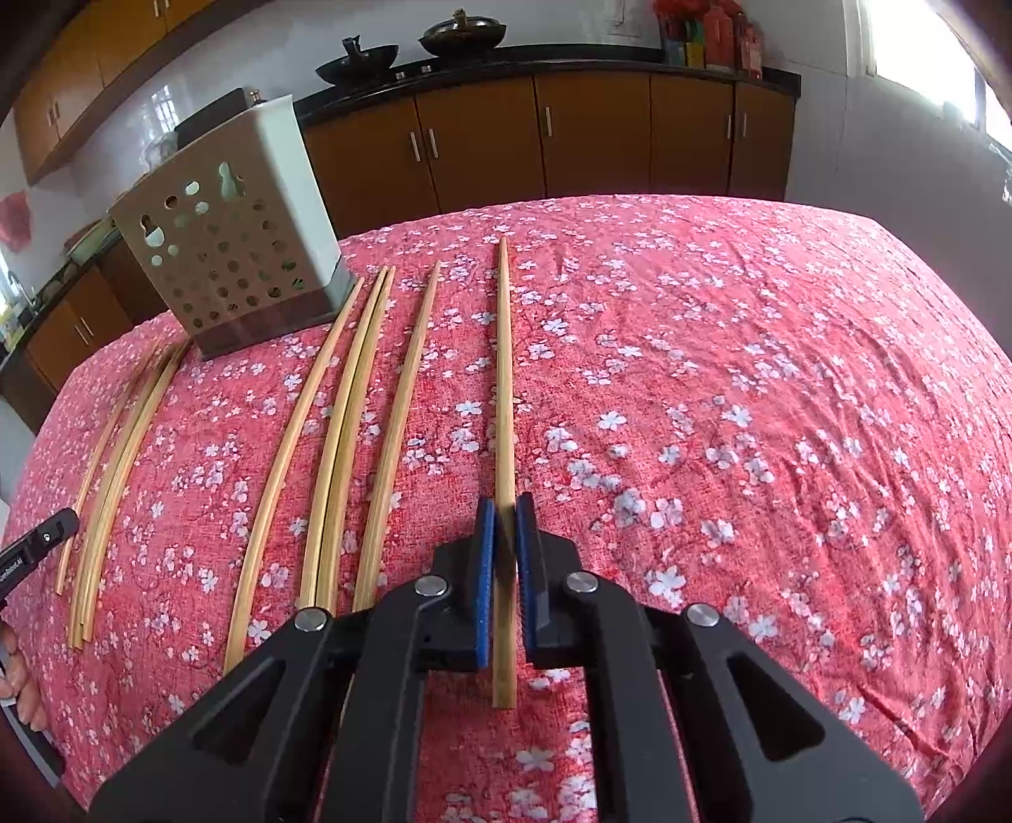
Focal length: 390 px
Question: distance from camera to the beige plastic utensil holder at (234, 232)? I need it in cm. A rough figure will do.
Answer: 17 cm

